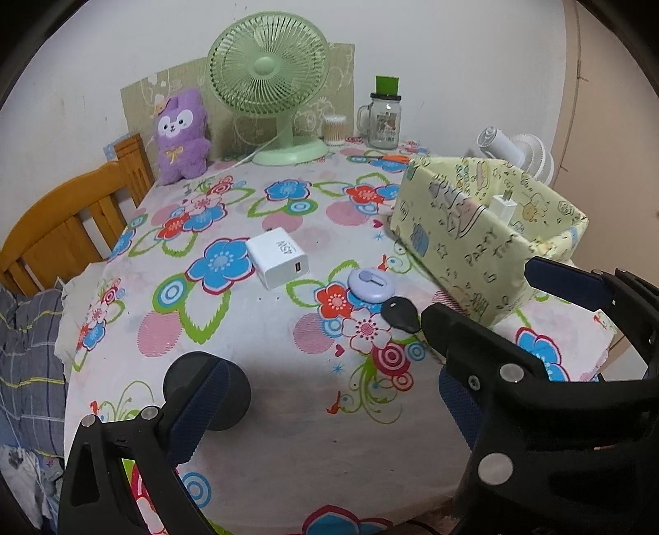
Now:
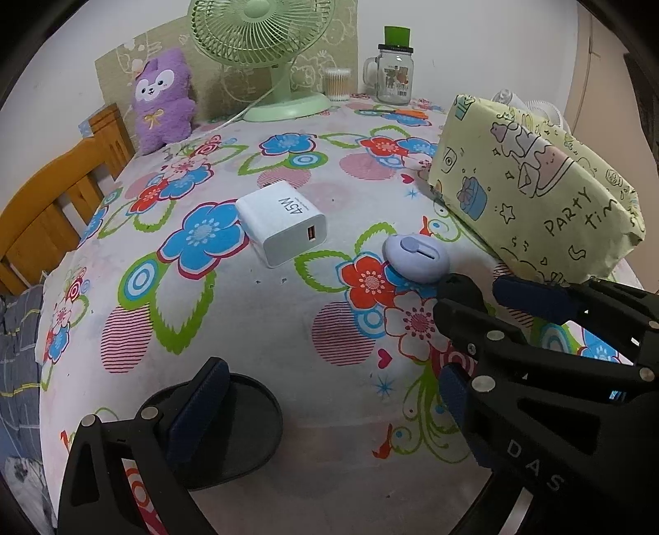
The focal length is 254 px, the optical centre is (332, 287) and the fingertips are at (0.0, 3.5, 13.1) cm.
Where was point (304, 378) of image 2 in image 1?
[285, 360]
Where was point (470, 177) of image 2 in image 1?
[417, 224]
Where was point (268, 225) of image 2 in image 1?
[268, 261]
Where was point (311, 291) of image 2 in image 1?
[295, 306]
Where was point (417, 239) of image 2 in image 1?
[372, 272]
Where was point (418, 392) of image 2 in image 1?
[360, 373]
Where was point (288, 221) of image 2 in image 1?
[282, 258]
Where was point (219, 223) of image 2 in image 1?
[233, 255]
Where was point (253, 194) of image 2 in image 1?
[258, 237]
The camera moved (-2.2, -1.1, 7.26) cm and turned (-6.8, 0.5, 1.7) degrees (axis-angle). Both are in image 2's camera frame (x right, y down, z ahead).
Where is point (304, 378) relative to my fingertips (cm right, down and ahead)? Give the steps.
Same point in image 1: (285, 360)
Lens distortion: small
Corrected for the turn = (285, 360) rotated by (6.8, -0.5, -1.7) degrees = (286, 330)
Shift in y = 330 − 378 = -48 px
Pixels from centre = 330 − 287 = 43 px
Depth = (focal length × move down − pixels from centre × move ahead) ÷ shift = (254 × (-1.1) − 43 × 7.26) ÷ (-48) = (-279.4 − 312.18) ÷ (-48) = -591.58 ÷ (-48) = 12.3 cm
Right of the camera ≈ -1.4 cm
Down from the camera ≈ 4.7 cm
Offset = (right, down, depth) − fingertips = (-1.4, 4.7, 12.3) − (0.0, 3.5, 13.1) = (-1.4, 1.2, -0.8) cm
Is that point where the fingertips would close? yes
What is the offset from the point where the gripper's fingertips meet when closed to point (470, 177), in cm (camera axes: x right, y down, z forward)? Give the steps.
Same point in image 1: (417, 224)
Lens distortion: too large to triangulate
Depth by eye ≈ 15.5 cm
Right of the camera ≈ 10.2 cm
Down from the camera ≈ -8.1 cm
Offset = (right, down, depth) − fingertips = (10.2, -8.1, 15.5) − (0.0, 3.5, 13.1) = (10.2, -11.6, 2.4) cm
Is that point where the fingertips would close? no
